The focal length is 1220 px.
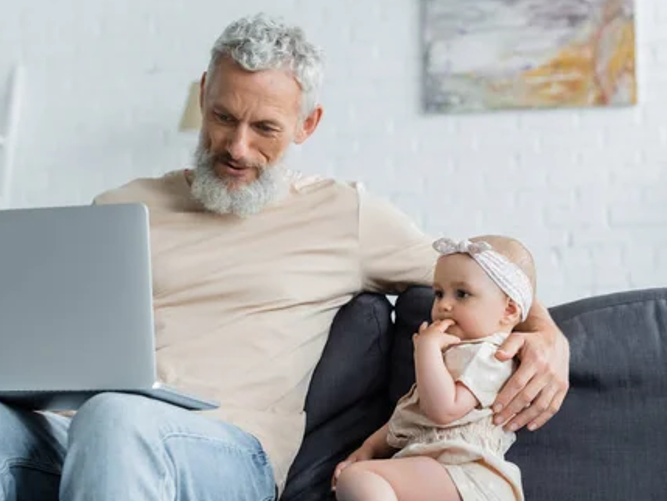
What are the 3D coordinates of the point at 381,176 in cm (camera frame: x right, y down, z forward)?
(18, -28, 471)

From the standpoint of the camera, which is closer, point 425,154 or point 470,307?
point 470,307

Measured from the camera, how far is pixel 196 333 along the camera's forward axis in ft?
7.11

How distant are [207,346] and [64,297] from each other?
52 centimetres

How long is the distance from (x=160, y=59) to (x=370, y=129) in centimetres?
89

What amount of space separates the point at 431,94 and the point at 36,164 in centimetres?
160

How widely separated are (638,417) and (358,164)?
2.73m

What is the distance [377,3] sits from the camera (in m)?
4.76

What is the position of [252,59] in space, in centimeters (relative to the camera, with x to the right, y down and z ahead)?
(-15, -35, 228)

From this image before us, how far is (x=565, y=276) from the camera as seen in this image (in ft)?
15.0

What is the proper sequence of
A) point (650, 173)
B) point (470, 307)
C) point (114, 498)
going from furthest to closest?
point (650, 173) > point (470, 307) > point (114, 498)

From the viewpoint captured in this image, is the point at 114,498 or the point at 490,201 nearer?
the point at 114,498

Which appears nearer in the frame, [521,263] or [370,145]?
[521,263]

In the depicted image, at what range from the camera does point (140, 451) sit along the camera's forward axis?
5.41 feet

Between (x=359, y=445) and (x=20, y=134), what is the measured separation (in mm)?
3094

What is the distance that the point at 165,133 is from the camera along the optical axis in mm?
4810

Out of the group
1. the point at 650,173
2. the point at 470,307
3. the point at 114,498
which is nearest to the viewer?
the point at 114,498

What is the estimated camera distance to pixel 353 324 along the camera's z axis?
89.6 inches

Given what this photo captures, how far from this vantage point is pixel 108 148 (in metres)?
4.84

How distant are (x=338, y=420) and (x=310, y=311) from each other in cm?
21

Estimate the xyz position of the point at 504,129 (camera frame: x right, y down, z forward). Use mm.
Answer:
(645, -454, 4634)

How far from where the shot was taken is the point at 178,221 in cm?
230

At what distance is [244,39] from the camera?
90.2 inches
